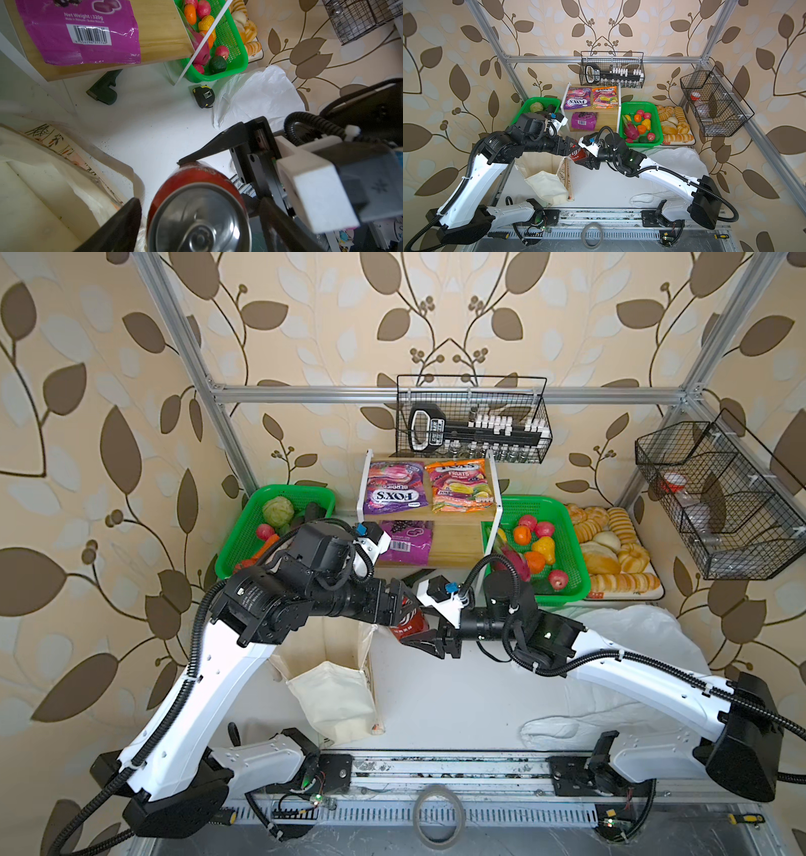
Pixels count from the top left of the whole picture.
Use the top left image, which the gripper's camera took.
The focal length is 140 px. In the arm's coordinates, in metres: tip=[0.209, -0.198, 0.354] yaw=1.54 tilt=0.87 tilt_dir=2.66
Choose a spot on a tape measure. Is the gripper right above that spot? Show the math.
Tape measure: pixel (204, 99)
Going straight down, the gripper lands at: (143, 180)
Gap right in the picture ≈ 0.168 m
Gap up in the picture ≈ 0.245 m
Picture right, in the arm's axes = (cos(yaw), sin(yaw)) = (cos(1.54), sin(1.54)) = (0.031, 1.000)
Picture up, in the arm's axes = (-sin(yaw), cos(yaw)) = (-1.000, 0.031)
Move = gap right × picture right + gap up × picture up = 0.168 × (0.031, 1.000) + 0.245 × (-1.000, 0.031) = (-0.240, 0.176) m
Target = tip + move = (0.209, -0.198) + (-0.240, 0.176) = (-0.031, -0.022) m
Distance to move = √((-0.240)² + 0.176²) = 0.298 m
Lined up (within 0.02 m)? 0.298 ≥ 0.02, so no
